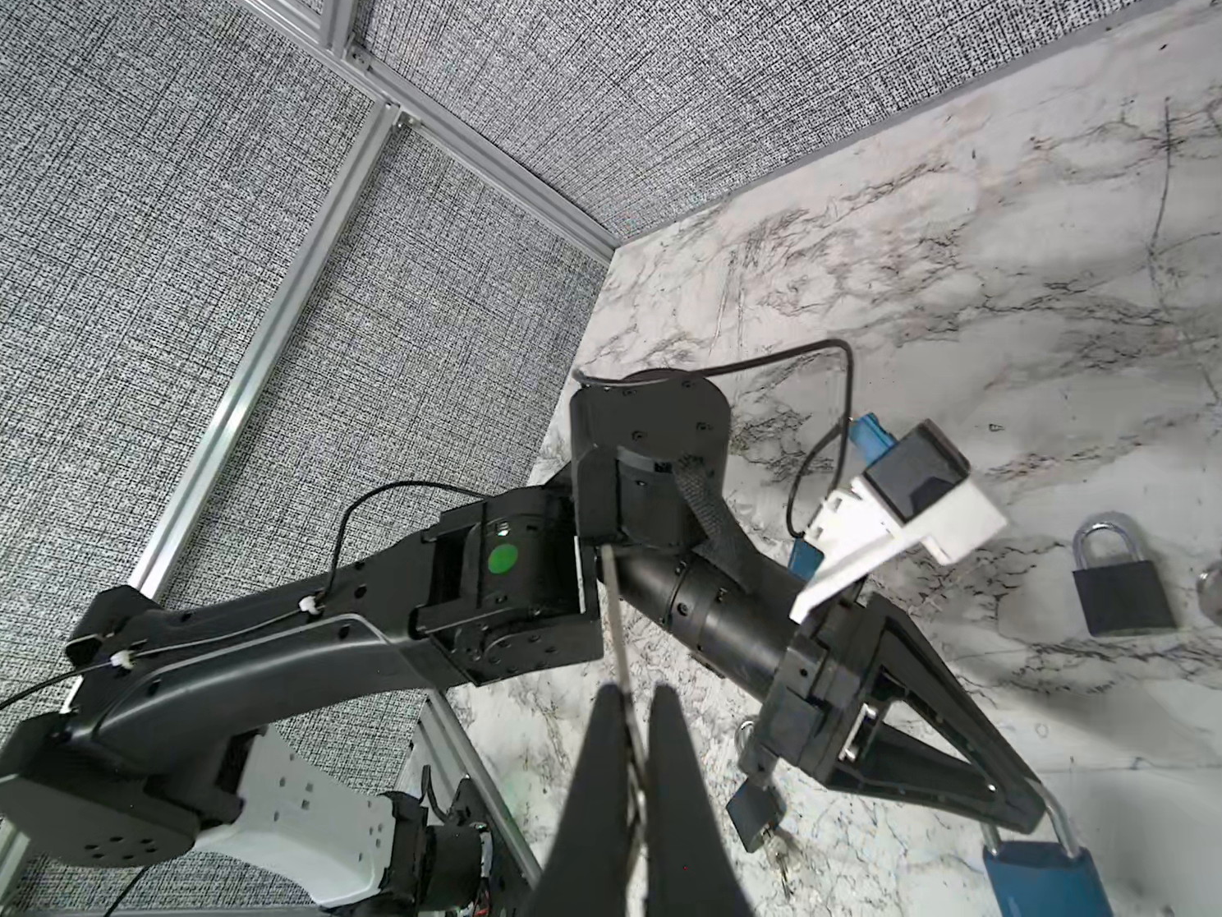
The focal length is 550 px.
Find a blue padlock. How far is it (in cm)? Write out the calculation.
Pixel: (1045, 878)
Edge pixels: (989, 877), (1080, 845)
Size in the image = sqrt((1080 - 989)**2 + (877 - 845)**2) = 96 px
Physical size ~ 3.4 cm
Depth = focal length * physical size / size in the image = 550 * 3.4 / 96 = 19.5 cm
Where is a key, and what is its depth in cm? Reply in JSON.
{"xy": [614, 614], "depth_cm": 19.6}
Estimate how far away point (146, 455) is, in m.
0.66
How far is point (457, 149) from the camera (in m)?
0.85
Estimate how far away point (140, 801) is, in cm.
27.6
